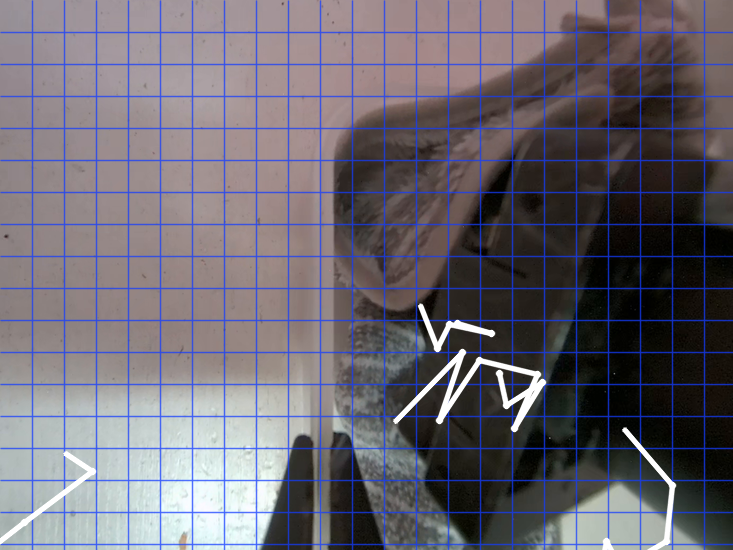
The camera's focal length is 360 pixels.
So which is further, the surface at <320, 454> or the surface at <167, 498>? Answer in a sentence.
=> The surface at <167, 498> is further.
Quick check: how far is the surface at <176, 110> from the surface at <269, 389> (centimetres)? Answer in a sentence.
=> It's about 11.3 cm.
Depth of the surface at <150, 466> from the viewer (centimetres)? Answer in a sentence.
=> Its depth is about 13.1 cm.
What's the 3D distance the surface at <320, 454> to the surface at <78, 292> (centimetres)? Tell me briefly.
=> About 10.8 cm apart.
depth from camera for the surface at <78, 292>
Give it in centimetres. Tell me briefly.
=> 12.1 cm, roughly.
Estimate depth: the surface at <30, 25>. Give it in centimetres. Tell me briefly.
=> Roughly 11.5 cm.
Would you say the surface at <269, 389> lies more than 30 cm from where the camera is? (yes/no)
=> No
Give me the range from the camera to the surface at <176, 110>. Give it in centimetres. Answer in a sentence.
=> Its depth is about 13.1 cm.
